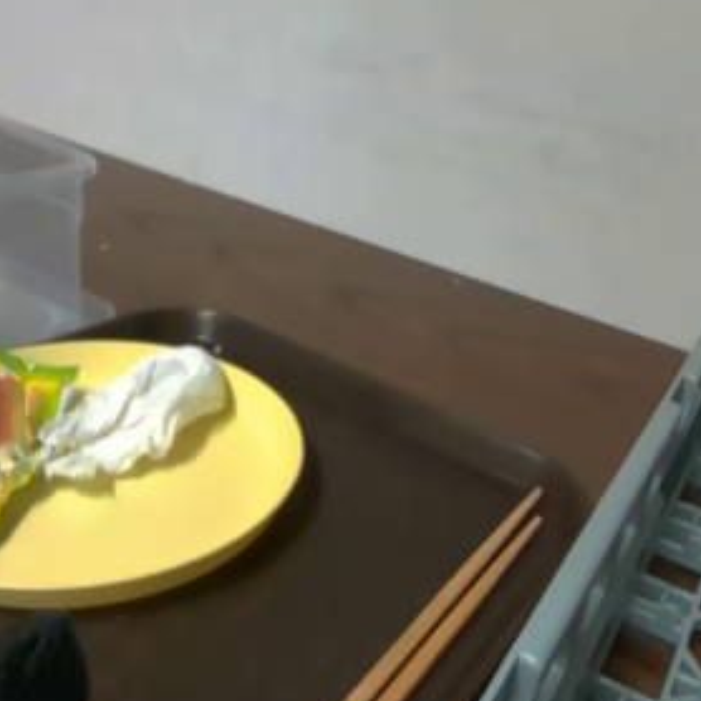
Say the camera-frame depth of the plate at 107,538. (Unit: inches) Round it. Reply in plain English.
The plate at 107,538 is at a depth of 13 inches.
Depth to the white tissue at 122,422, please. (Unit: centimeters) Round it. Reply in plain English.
Relative to the camera, the white tissue at 122,422 sits at a depth of 38 centimeters.
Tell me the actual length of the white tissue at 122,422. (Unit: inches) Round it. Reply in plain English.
Along its longest axis, the white tissue at 122,422 measures 4 inches.
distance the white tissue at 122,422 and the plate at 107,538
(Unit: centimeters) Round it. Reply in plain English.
The Euclidean distance from the white tissue at 122,422 to the plate at 107,538 measures 6 centimeters.
